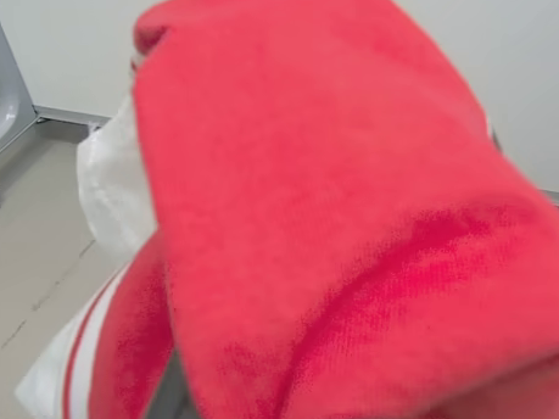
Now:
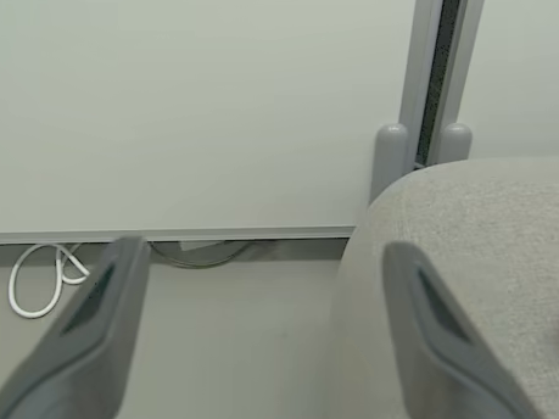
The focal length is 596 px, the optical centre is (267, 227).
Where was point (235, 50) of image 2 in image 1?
out of view
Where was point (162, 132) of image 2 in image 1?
[494, 63]
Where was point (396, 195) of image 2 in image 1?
out of view
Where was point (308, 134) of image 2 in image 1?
out of view
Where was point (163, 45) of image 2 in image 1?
out of view
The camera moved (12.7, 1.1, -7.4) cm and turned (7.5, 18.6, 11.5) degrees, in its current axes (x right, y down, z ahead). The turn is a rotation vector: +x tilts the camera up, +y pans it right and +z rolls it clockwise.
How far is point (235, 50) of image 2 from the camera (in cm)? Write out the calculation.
Match in image 1: out of view, so can't triangulate
Depth ≈ 67.9 cm
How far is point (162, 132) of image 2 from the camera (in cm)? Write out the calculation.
Match in image 1: (494, 63)
Lens distortion: small
Without the rotation = (494, 63) rotated by (-7.5, -18.6, -11.5) degrees = (262, 132)
Shift in x = 262 - 162 = 100 px
Pixels from centre = 262 - 267 = -5 px
Depth = (focal length · move right - pixels from centre · move ahead) / shift = (596 · 12.7 - (-5) · (-7.4)) / 100 = (7569.2 - 37) / 100 = 7532.2 / 100 = 75.3 cm
